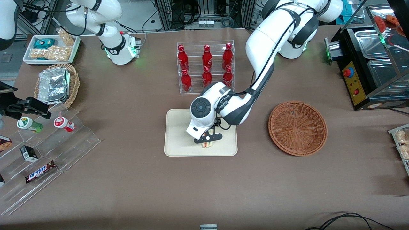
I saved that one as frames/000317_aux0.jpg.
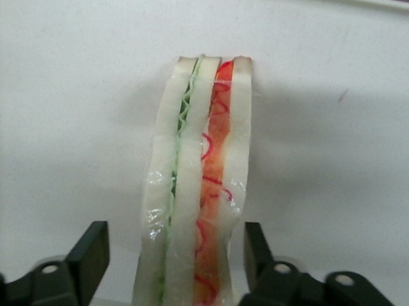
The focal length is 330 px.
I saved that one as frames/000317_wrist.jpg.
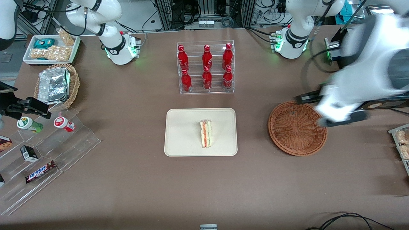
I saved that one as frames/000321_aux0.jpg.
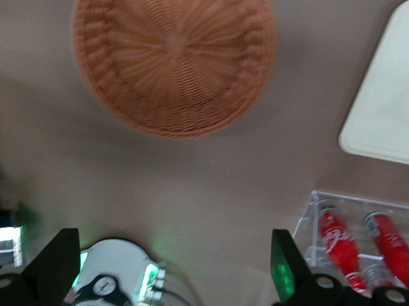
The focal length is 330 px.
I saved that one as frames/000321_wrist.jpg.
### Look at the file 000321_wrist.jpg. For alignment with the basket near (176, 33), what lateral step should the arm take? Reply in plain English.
It's 1.0 in left.

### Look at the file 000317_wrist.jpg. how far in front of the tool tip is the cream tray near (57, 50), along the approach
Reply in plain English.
Approx. 2.3 in.

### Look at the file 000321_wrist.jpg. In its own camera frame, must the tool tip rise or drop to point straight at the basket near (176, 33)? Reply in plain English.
Up.

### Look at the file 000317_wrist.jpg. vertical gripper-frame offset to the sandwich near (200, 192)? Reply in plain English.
1.0 in up relative to the gripper axis.

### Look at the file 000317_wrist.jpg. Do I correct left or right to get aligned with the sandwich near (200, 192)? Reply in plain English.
My answer: right.

